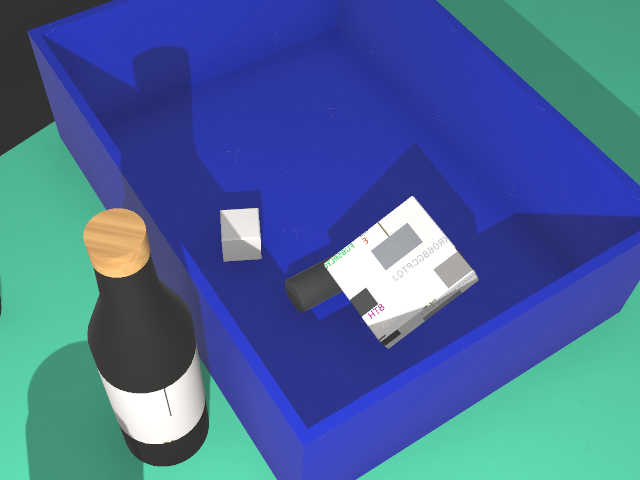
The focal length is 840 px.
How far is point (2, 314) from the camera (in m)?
0.65
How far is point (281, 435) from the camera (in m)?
0.50
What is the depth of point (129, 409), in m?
0.51
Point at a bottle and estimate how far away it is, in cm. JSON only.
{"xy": [144, 344], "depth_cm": 45.7}
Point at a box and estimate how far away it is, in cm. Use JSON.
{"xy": [401, 272], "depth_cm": 59.9}
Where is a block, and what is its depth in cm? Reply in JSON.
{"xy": [240, 234], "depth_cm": 65.6}
